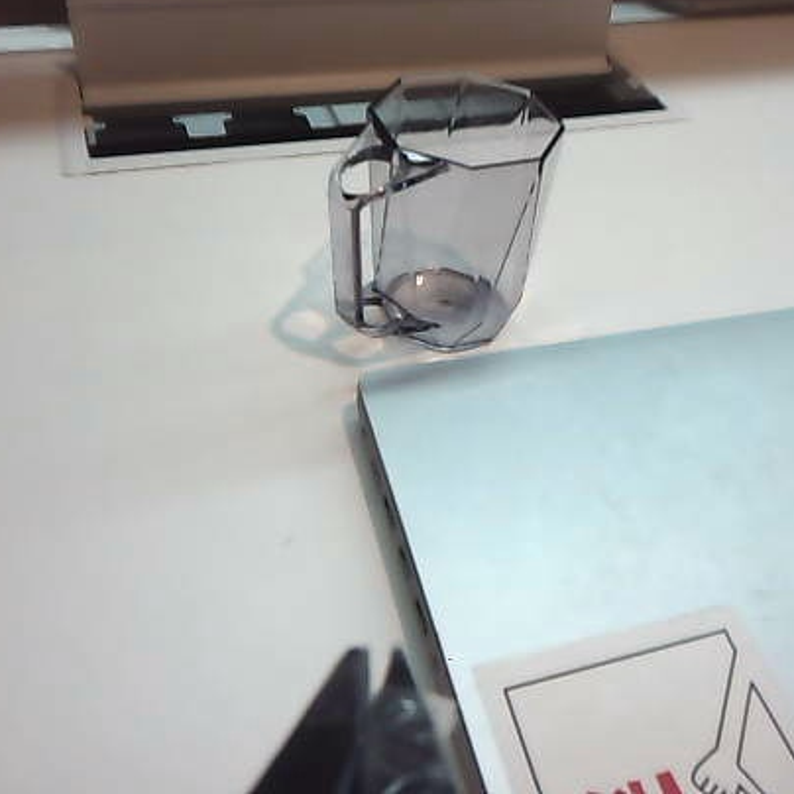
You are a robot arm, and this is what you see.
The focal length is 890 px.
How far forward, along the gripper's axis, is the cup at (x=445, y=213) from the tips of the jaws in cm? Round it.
27
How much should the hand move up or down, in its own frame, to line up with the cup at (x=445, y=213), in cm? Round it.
5 down
